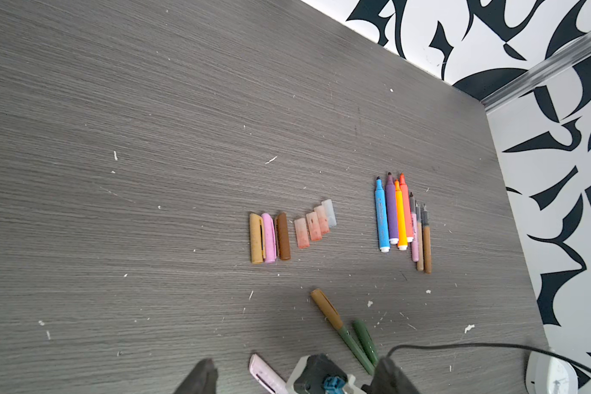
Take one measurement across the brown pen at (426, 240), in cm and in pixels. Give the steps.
Actual size ≈ 12.4 cm
Opposite edges: (424, 203), (428, 273)
Size in the image = √((428 - 424)² + (273 - 203)²) = 70 px
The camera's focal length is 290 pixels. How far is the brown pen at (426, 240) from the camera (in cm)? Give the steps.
Depth = focal length · actual size / size in the image = 290 · 12.4 / 70 = 51.4 cm
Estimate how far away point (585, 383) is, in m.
0.624
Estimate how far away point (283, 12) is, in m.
0.514
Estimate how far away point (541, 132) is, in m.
0.752
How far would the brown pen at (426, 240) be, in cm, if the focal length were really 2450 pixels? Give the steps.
Depth = focal length · actual size / size in the image = 2450 · 12.4 / 70 = 434.0 cm
